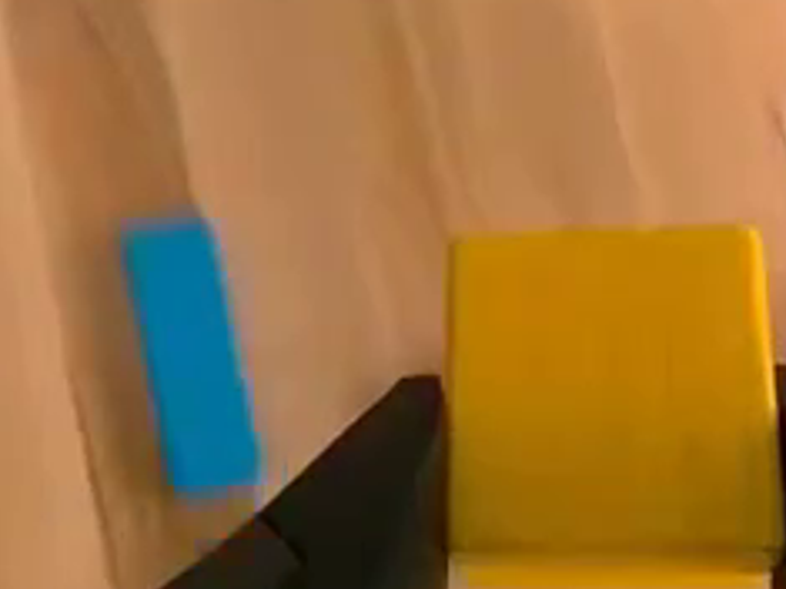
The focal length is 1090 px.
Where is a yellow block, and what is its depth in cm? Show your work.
Pixel: (610, 399)
Endpoints: (447, 414), (778, 406)
Size in the image = sqrt((778 - 447)^2 + (414 - 406)^2) = 331 px
Actual size: about 2.9 cm
Depth = focal length * actual size / size in the image = 1090 * 2.9 / 331 = 9.5 cm
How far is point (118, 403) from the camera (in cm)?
30.9
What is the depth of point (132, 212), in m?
0.317
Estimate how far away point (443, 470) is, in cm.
9.5
